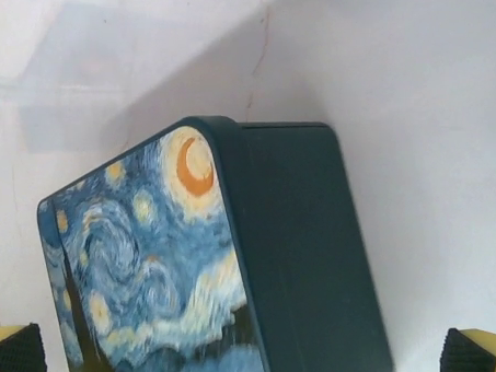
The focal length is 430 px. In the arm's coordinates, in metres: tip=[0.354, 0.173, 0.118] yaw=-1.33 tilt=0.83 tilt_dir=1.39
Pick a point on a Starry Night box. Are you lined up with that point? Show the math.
Starry Night box: at (222, 332)
Spot straight below the gripper: (433, 252)
Offset right in the picture: about -0.040 m
Offset up in the picture: about -0.021 m
Picture right, in the arm's axes = (cos(yaw), sin(yaw)) = (cos(-1.33), sin(-1.33)) = (0.238, -0.971)
Picture up, in the arm's axes = (-sin(yaw), cos(yaw)) = (0.971, 0.238)
Move = offset right * picture right + offset up * picture up = -0.040 * (0.238, -0.971) + (-0.021) * (0.971, 0.238) = (-0.030, 0.034) m
New position = tip + move = (0.354, 0.173) + (-0.030, 0.034) = (0.324, 0.207) m
Distance to move = sqrt((-0.030)^2 + 0.034^2) = 0.045 m
Lined up (within 0.02 m)? 0.045 >= 0.02, so no
